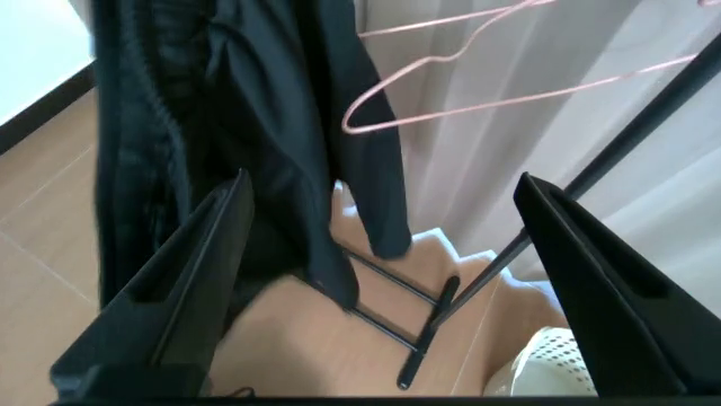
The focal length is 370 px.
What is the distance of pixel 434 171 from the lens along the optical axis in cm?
98.7

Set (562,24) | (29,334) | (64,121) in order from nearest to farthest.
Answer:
(562,24)
(29,334)
(64,121)

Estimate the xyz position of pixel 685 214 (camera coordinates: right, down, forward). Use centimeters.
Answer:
(60.0, 2.1, 65.3)

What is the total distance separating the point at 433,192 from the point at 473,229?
16.3cm

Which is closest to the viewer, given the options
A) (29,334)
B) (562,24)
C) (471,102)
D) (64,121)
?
(562,24)

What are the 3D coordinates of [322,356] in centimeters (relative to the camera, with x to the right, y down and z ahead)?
(-10.4, 47.4, 112.2)

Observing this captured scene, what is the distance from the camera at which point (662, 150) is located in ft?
1.939

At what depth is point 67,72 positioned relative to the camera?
132.6 centimetres

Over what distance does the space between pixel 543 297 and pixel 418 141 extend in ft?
2.292

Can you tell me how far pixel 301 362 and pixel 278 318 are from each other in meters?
0.154

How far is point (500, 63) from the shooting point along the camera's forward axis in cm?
65.2

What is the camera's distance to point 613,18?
501 millimetres

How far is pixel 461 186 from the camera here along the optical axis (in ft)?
3.213

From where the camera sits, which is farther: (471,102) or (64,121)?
(64,121)

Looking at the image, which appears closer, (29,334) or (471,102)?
(471,102)

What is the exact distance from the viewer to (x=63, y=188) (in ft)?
4.388

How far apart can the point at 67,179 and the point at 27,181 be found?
5.57 inches

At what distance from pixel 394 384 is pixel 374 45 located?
926 mm

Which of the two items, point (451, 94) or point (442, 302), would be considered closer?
point (451, 94)

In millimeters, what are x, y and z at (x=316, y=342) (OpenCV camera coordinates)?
(-127, 436, 1142)

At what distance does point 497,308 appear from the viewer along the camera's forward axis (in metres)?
1.155

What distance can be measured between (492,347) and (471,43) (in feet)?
2.859

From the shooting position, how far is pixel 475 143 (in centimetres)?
83.2
